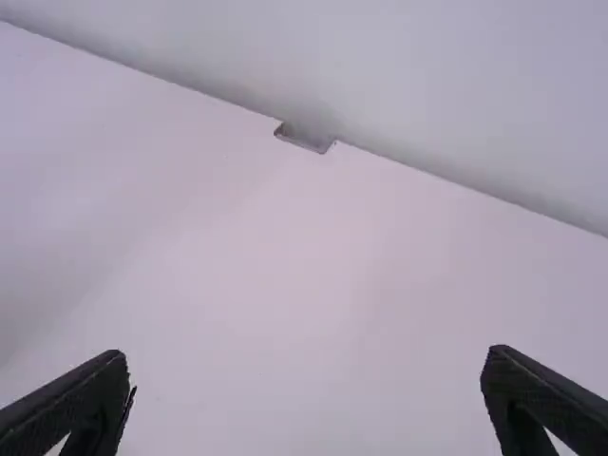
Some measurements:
- For the surface at <183, 109> and the surface at <265, 216>, how much farther from the camera is the first? No need to be exact. Reply in plain English.
- Taking the surface at <265, 216> as the reference, the surface at <183, 109> is farther away by 9 centimeters.
- Of the surface at <436, 97> and the surface at <146, 359>, which is a longer way from the camera? Reply in plain English.
- In terms of distance to the camera, between the surface at <436, 97> and the surface at <146, 359> the larger belongs to the surface at <436, 97>.
- Give me the depth of the surface at <153, 403>. No need to be exact. Reply in plain English.
- Looking through the camera, the surface at <153, 403> is about 24 centimeters away.
